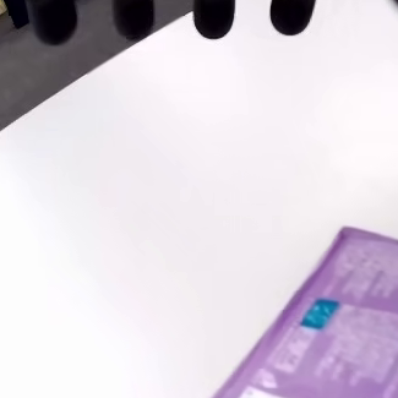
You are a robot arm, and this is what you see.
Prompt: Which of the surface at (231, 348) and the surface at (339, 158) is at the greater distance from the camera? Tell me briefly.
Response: I'd go with the surface at (339, 158).

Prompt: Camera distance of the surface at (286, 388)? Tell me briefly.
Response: Looks like 14.6 cm.

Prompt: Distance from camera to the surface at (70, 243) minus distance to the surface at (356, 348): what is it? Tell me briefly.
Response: By about 22.9 cm.

